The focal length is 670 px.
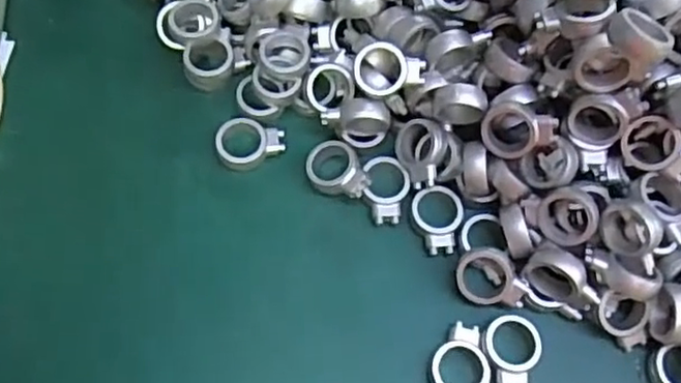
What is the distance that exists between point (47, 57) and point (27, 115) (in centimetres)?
3.5

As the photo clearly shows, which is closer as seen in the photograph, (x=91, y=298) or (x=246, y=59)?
(x=91, y=298)

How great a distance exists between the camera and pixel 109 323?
0.32 metres

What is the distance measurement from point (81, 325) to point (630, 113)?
26.9 centimetres

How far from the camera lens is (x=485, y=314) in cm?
31.3

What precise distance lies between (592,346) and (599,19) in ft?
0.49

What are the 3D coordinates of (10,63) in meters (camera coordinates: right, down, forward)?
(-0.175, -0.068, 0.355)

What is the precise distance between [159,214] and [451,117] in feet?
0.50

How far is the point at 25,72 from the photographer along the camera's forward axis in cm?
35.5

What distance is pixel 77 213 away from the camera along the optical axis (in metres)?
0.33

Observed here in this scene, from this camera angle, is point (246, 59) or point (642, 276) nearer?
point (642, 276)

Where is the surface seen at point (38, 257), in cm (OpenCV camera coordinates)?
(-14.4, 3.1, 32.3)

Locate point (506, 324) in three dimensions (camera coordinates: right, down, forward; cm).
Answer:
(7.7, 6.1, 31.0)

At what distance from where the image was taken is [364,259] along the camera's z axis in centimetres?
32.7

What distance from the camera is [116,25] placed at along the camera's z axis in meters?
0.37

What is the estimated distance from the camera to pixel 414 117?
33.2cm

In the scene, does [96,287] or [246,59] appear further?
[246,59]

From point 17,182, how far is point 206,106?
0.10 metres

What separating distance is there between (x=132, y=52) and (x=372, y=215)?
0.16m

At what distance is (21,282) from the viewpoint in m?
0.32

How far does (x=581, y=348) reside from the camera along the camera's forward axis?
12.22 inches
